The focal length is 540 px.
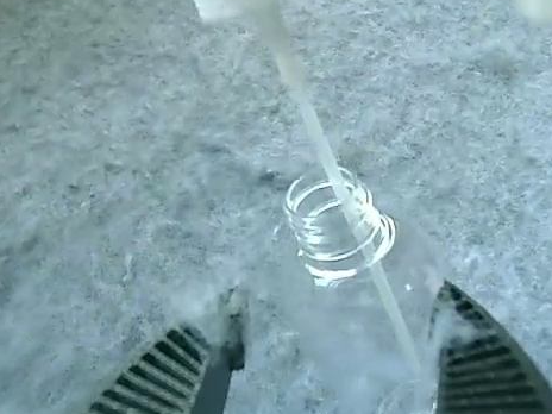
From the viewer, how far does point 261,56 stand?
0.296m

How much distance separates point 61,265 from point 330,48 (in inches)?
7.07

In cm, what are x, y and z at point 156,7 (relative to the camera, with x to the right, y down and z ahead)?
(-7.2, -12.0, 32.4)

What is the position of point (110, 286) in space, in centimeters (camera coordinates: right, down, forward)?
(-6.9, 3.3, 22.2)

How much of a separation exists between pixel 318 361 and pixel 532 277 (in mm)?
93

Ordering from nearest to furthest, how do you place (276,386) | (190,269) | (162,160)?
1. (276,386)
2. (190,269)
3. (162,160)

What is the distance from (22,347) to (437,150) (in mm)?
199

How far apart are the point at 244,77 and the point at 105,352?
0.157 metres

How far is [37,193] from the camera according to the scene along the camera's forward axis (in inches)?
9.82

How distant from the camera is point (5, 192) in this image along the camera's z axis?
9.87 inches

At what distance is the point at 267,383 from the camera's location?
0.198 metres

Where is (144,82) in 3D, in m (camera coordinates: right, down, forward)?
(-0.071, -0.067, 0.288)

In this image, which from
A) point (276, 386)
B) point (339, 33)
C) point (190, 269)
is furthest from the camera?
point (339, 33)

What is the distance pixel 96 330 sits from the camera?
211mm

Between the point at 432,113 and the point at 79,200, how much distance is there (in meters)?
0.175

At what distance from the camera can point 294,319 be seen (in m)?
0.211

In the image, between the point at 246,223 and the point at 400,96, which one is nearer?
the point at 246,223

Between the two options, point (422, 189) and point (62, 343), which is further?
point (422, 189)

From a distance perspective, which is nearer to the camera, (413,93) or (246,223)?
(246,223)

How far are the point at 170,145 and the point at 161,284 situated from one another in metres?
0.075

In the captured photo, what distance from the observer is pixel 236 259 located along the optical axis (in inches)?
8.92

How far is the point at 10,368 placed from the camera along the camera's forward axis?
0.667ft

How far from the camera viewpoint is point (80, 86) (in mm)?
289
